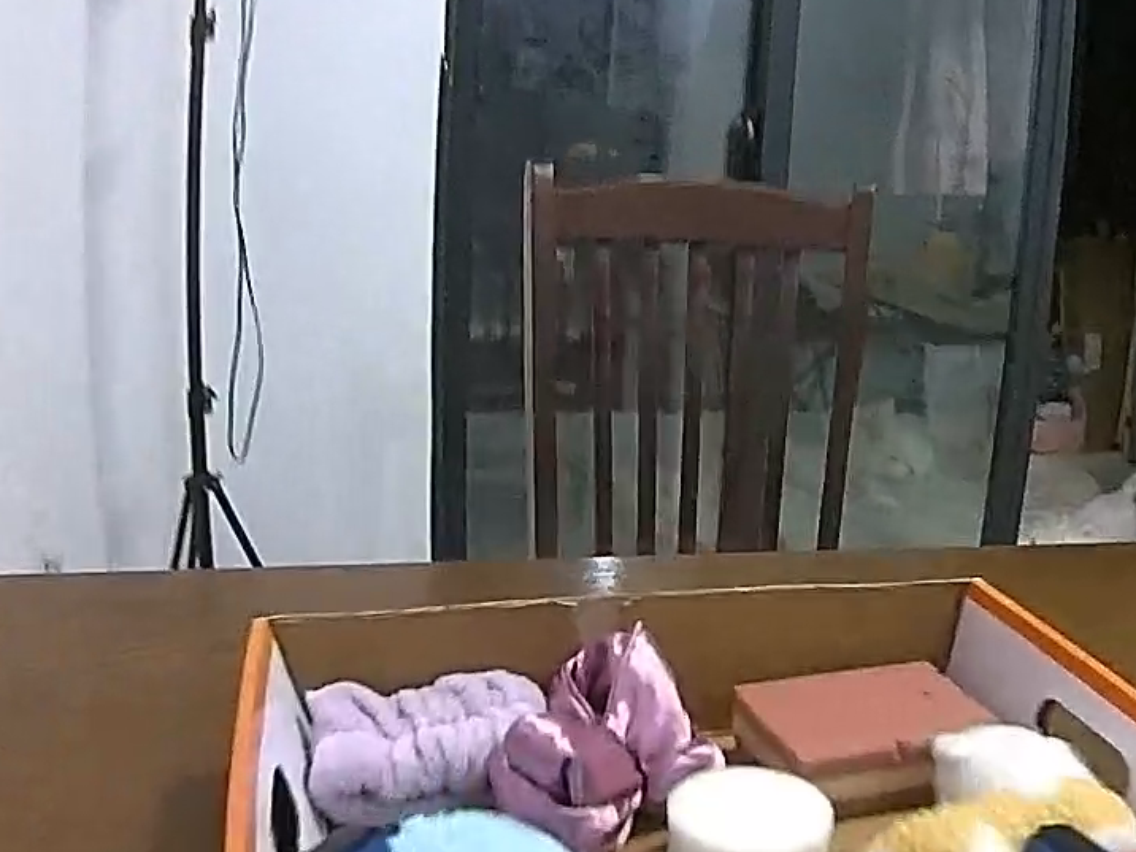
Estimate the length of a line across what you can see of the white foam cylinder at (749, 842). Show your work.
True span ≈ 5.9 cm
Edges: (667, 840), (832, 845)
Span in the image = √((832 − 667)² + (845 − 840)²) = 165 px
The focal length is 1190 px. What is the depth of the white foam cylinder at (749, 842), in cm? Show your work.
Depth = focal length × true span ÷ span in the image = 1190 × 5.9 ÷ 165 = 42.6 cm
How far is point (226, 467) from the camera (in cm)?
190.8
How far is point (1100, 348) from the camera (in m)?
3.529
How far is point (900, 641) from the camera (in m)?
0.555
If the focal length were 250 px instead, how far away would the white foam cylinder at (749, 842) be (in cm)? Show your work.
Depth = focal length × true span ÷ span in the image = 250 × 5.9 ÷ 165 = 8.9 cm
